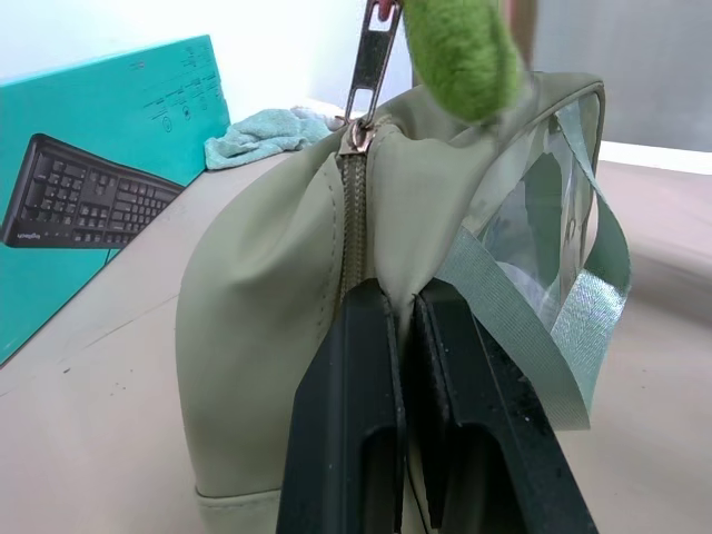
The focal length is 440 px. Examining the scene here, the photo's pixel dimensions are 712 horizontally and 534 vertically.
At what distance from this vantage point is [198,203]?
49.4 centimetres

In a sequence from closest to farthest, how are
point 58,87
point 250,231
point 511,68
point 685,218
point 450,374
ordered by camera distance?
point 450,374 → point 511,68 → point 250,231 → point 58,87 → point 685,218

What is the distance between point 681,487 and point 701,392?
67 millimetres

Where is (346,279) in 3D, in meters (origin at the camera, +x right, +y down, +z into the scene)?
(-0.002, 0.003, 0.100)

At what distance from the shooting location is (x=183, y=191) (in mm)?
521

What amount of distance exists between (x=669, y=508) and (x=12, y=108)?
0.448 meters

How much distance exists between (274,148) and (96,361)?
1.351 ft

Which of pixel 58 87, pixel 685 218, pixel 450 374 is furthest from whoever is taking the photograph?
pixel 685 218

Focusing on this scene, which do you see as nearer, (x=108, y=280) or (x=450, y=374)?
(x=450, y=374)

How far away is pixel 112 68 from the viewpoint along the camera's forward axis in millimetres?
411

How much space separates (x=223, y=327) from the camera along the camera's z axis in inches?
4.09

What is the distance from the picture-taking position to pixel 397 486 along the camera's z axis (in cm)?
6.1

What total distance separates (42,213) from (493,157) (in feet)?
1.139

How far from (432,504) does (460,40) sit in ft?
0.268

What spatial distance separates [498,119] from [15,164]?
0.341 metres

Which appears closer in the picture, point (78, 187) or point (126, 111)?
point (78, 187)

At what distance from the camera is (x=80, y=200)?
0.356 metres

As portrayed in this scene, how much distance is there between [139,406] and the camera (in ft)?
0.810

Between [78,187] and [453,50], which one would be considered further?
[78,187]

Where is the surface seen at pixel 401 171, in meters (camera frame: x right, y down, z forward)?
(0.010, -0.021, 0.095)

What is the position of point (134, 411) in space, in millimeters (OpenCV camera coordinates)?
(-126, 82, 244)

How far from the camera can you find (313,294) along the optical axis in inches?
4.00

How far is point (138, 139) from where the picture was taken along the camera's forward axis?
44.0 centimetres
